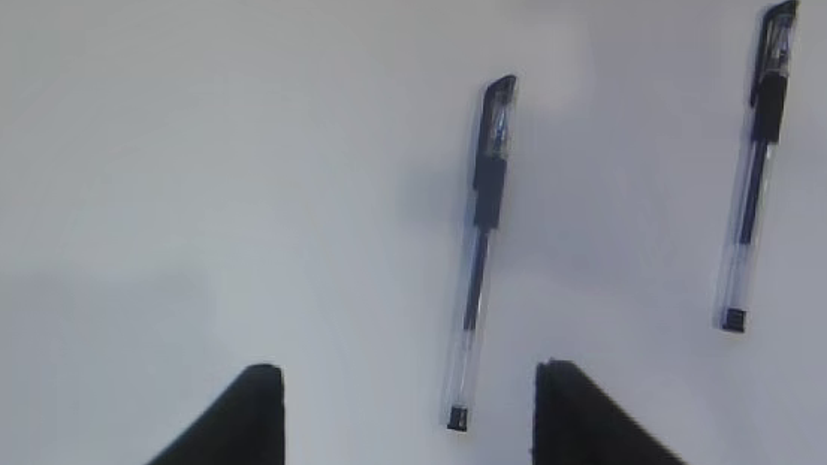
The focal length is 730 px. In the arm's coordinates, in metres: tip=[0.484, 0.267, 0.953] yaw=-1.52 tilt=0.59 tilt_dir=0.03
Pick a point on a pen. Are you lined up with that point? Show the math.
Pen: at (772, 72)
Where the gripper would land: (395, 398)
Error right in the image ≈ 0.162 m
Error up in the image ≈ 0.140 m
Image right, in the arm's axes = (cos(yaw), sin(yaw)) = (cos(-1.52), sin(-1.52)) = (0.051, -0.999)
Image up, in the arm's axes = (-sin(yaw), cos(yaw)) = (0.999, 0.051)
Move = error right × image right + error up × image up = 0.162 × (0.051, -0.999) + 0.140 × (0.999, 0.051) = (0.148, -0.155) m
Goal = tip + move = (0.484, 0.267) + (0.148, -0.155) = (0.632, 0.112) m
Length of the move = √(0.148² + (-0.155)²) = 0.214 m
Lined up (within 0.02 m)? 0.214 ≥ 0.02, so no
